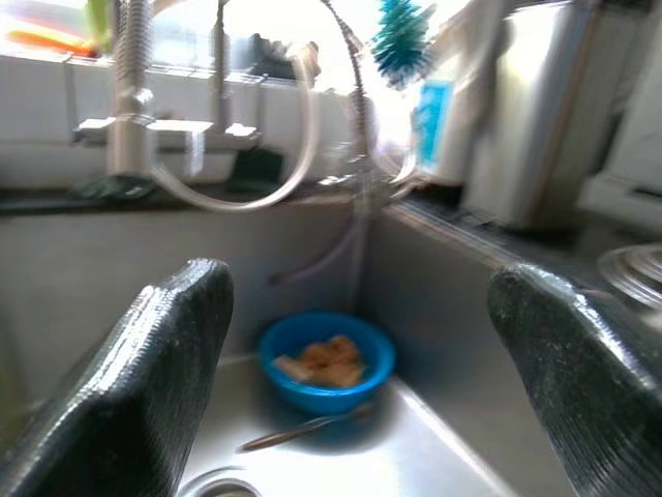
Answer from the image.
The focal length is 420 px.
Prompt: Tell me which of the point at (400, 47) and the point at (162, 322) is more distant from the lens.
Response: The point at (400, 47).

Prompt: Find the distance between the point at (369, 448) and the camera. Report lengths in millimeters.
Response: 468mm.

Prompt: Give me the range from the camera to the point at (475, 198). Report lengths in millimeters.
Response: 523mm.

